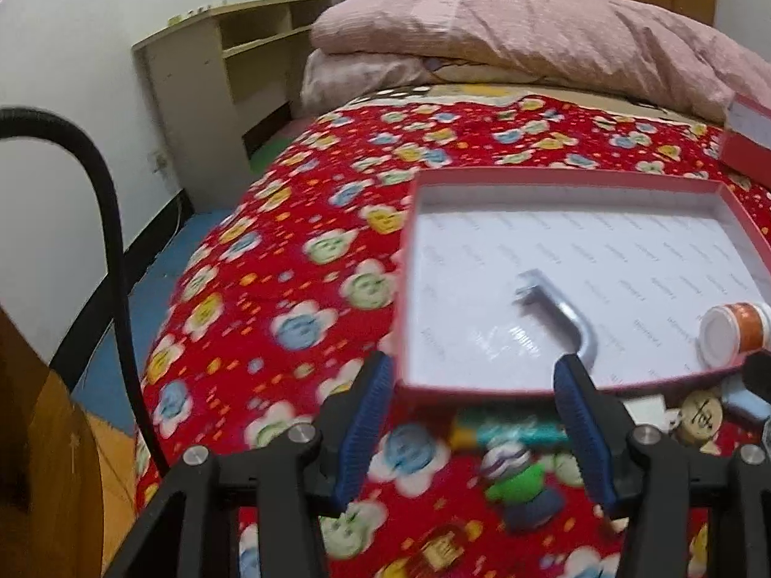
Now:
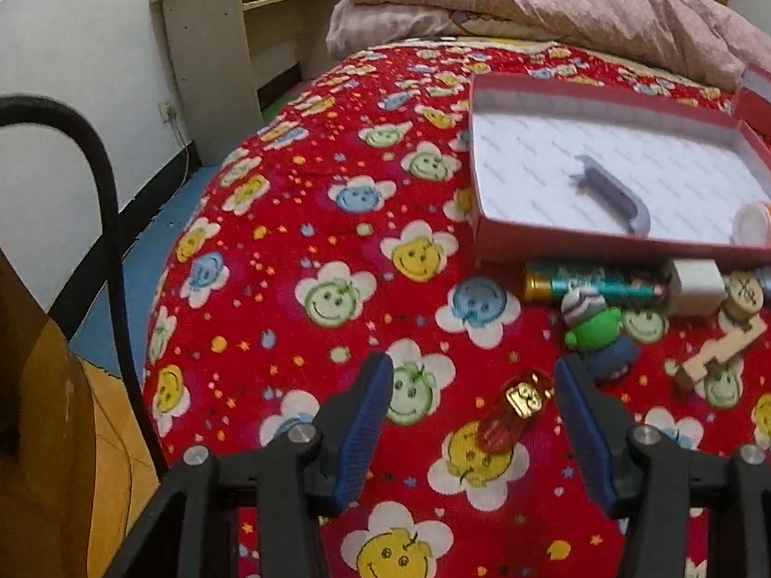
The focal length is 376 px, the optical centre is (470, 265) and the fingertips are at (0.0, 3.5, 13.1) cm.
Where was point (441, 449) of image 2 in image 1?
out of view
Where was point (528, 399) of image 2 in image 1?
[443, 552]
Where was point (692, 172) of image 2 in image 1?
[662, 259]
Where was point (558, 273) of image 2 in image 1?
[484, 426]
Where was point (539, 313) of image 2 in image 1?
[465, 461]
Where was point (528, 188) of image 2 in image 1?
[467, 314]
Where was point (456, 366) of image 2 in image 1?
[388, 510]
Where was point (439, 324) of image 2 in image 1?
[372, 472]
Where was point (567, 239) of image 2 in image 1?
[492, 397]
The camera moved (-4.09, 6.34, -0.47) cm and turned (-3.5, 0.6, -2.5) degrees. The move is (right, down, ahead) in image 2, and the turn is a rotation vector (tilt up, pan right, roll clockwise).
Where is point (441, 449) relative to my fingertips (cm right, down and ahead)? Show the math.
In image 1: out of view, so can't triangulate
Depth by eye ≈ 13.8 cm
Right of the camera ≈ -1.2 cm
Down from the camera ≈ 7.4 cm
Offset = (right, down, depth) - fingertips = (-1.2, 7.4, 13.8) - (0.0, 3.5, 13.1) = (-1.2, 3.9, 0.7) cm
Between the fingers? no
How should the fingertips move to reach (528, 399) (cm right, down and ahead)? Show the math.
In image 1: (443, 552)
Lens distortion: too large to triangulate
Depth by eye ≈ 14.0 cm
Right of the camera ≈ 2.3 cm
Down from the camera ≈ 5.3 cm
Offset = (right, down, depth) - fingertips = (2.3, 5.3, 14.0) - (0.0, 3.5, 13.1) = (2.3, 1.8, 0.9) cm
Between the fingers? no
